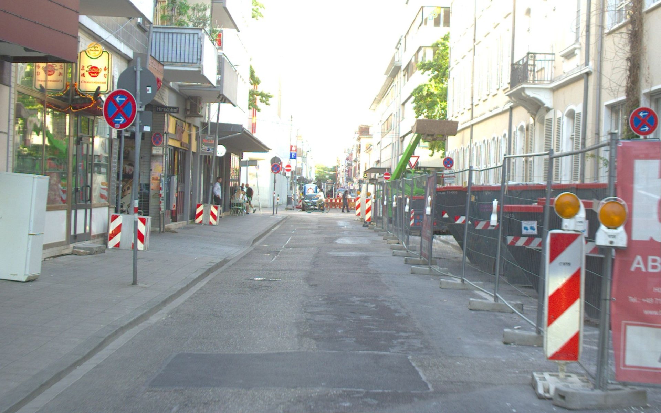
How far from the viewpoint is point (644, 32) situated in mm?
26363

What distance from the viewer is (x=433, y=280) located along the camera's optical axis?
22618 mm

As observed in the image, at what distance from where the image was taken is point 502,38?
4976 cm

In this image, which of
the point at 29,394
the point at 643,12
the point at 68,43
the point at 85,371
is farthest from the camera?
the point at 643,12

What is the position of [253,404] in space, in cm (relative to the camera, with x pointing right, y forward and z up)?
(-58, 909, -155)

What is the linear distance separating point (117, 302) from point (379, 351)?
17.4ft

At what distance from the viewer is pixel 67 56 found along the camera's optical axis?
1589cm

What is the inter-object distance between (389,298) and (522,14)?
2787 centimetres

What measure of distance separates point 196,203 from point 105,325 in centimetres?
2857

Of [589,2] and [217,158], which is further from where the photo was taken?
[217,158]

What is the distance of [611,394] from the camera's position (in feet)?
28.1

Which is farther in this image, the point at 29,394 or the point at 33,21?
the point at 33,21

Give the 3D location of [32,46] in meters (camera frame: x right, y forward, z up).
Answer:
(-3.74, 14.89, 1.95)

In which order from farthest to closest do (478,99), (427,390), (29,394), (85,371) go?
1. (478,99)
2. (85,371)
3. (427,390)
4. (29,394)

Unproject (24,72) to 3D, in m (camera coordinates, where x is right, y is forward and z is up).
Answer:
(-4.33, 16.83, 1.83)

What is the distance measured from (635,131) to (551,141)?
11454mm

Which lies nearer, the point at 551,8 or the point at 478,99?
the point at 551,8

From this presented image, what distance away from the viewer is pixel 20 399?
8894 millimetres

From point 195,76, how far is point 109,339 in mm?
19584

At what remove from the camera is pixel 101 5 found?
19.3 m

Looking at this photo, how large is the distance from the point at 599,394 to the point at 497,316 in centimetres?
646

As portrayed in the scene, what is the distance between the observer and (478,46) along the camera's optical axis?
57691mm

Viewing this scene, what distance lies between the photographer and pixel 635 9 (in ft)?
87.5
